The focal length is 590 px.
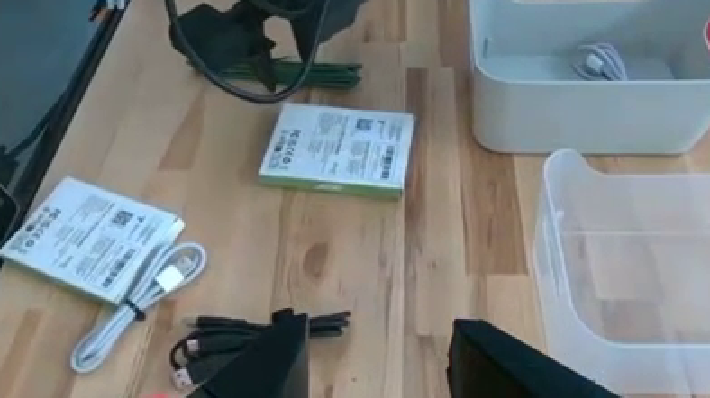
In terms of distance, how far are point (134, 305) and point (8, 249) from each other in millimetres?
122

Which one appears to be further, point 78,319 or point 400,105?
point 400,105

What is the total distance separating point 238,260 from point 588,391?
0.383m

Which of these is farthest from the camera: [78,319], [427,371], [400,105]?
[400,105]

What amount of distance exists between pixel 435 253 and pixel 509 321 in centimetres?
7.3

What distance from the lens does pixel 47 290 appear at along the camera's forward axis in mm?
425

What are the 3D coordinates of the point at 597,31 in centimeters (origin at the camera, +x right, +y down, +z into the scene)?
(21.9, -15.1, 54.7)

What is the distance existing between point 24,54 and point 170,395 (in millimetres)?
2091

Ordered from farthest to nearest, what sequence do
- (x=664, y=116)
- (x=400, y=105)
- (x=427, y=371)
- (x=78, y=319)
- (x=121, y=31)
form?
(x=121, y=31)
(x=400, y=105)
(x=664, y=116)
(x=78, y=319)
(x=427, y=371)

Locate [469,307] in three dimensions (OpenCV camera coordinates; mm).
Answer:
(79, 75, 404)

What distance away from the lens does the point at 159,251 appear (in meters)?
0.426

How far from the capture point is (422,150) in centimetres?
50.0

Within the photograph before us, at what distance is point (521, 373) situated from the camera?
0.078m

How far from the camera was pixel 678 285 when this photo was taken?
407mm

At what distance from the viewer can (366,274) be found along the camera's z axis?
424 mm

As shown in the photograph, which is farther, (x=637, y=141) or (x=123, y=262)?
(x=637, y=141)

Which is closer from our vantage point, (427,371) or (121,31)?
(427,371)

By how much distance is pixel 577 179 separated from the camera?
399mm

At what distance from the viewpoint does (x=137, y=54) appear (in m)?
0.607

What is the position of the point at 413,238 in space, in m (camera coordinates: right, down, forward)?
(0.044, 0.031, 0.443)

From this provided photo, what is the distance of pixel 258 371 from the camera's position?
0.254 feet

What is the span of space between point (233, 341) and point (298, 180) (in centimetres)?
14.4

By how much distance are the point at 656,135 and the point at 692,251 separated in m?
0.096
